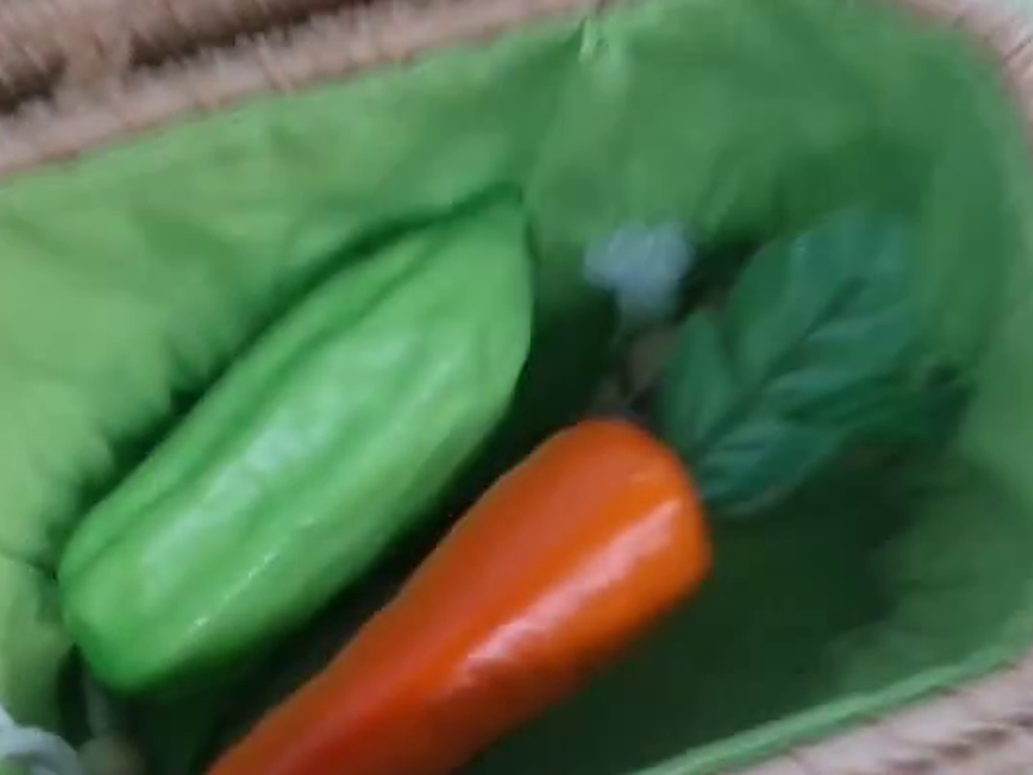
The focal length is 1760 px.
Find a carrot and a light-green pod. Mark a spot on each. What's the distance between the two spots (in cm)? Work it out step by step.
Carrot: at (413, 680), depth ≈ 33.2 cm
Light-green pod: at (296, 443), depth ≈ 35.0 cm
Difference in the image plane ≈ 5.3 cm
Depth difference = 35.0 − 33.2 = 1.8 cm
Total distance = √(difference in the image plane² + depth difference²) = √(5.3² + 1.8²) = 5.6 cm
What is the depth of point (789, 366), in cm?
36.0
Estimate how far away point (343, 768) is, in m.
0.330
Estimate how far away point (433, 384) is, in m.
0.354
